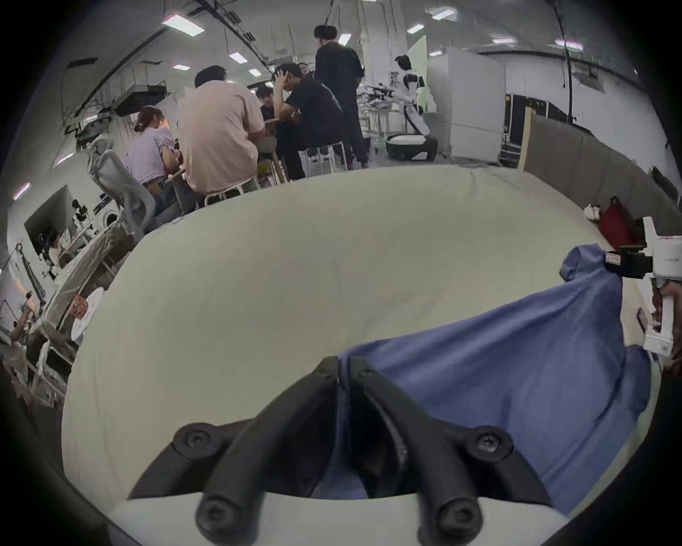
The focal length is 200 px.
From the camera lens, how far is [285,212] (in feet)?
1.607

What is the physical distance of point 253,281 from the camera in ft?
1.035

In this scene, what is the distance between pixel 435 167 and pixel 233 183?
98.9 centimetres

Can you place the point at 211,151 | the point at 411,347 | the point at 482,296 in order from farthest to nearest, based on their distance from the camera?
1. the point at 211,151
2. the point at 482,296
3. the point at 411,347

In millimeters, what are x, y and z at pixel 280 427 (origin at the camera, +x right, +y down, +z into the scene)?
(-21, 54, 55)

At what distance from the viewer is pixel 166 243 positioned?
503mm

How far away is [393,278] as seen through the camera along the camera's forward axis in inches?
11.28

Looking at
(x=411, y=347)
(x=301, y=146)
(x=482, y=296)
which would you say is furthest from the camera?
(x=301, y=146)

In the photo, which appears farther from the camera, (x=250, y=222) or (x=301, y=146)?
(x=301, y=146)

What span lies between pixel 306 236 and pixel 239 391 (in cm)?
29.6

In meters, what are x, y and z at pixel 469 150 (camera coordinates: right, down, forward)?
(1.901, -1.841, 2.256)

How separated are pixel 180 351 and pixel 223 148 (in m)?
0.984

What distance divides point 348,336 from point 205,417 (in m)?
0.203

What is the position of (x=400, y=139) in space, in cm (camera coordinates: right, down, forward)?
(78.9, -179.4, 225.0)

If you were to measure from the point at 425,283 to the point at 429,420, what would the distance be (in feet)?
0.776

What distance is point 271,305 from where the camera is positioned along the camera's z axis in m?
0.275

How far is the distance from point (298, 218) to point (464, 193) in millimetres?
465

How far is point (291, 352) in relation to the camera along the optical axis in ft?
0.724

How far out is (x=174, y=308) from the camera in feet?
0.951

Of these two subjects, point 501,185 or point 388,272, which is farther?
point 501,185

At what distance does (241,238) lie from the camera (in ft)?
1.392

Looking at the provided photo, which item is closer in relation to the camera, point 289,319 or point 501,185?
point 289,319

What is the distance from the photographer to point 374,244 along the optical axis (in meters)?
0.348
